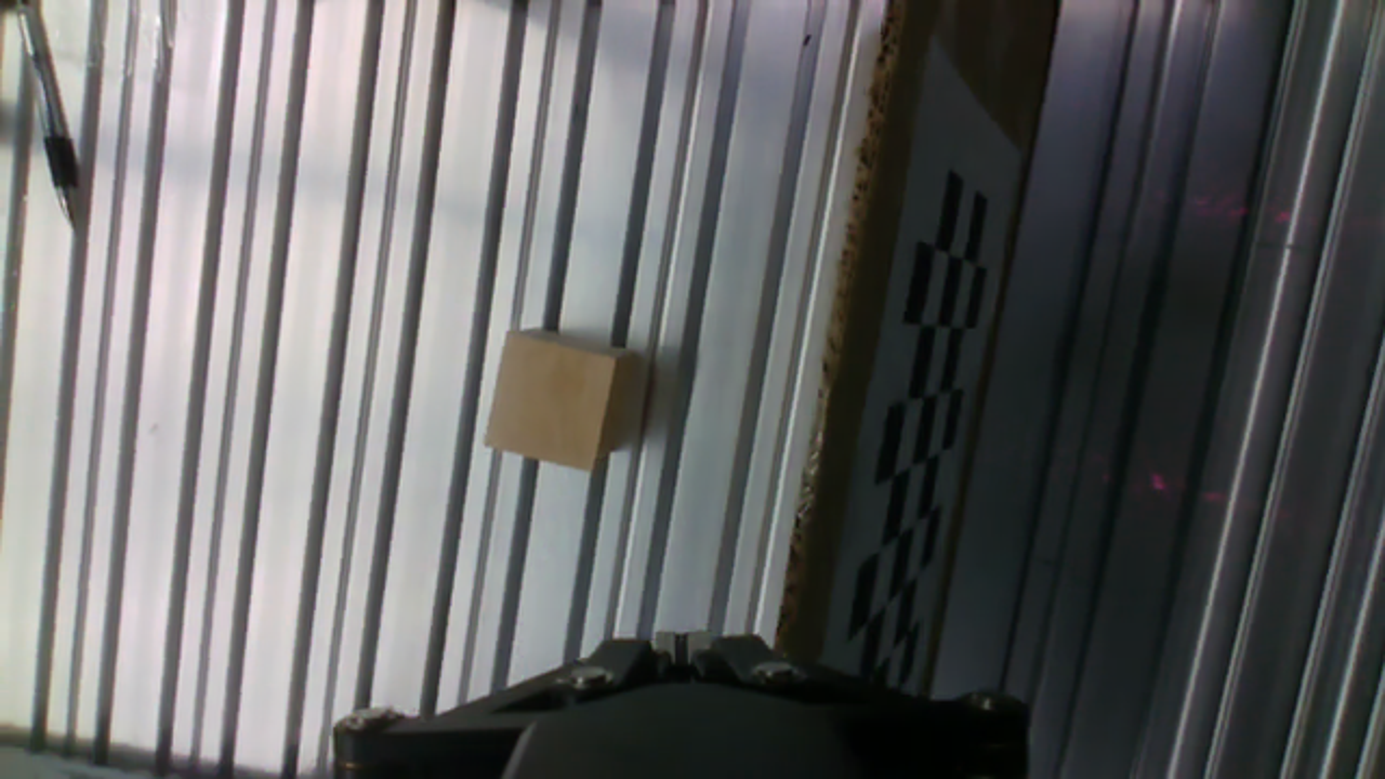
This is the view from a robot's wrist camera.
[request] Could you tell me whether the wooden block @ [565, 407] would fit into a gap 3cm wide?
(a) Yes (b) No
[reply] b
